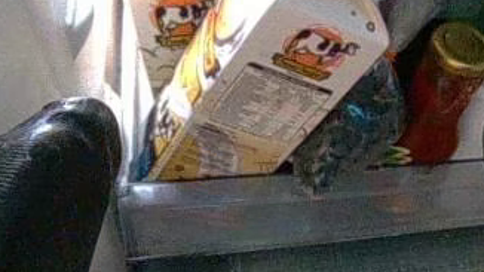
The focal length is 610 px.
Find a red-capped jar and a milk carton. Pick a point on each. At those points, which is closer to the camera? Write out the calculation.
Red-capped jar: pixel (456, 63), depth ≈ 34.3 cm
Milk carton: pixel (291, 33), depth ≈ 29.6 cm
Depths: 29.6 < 34.3
Closer: milk carton
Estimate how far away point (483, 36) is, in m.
0.354
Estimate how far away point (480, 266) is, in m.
0.476
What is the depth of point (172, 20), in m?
0.387
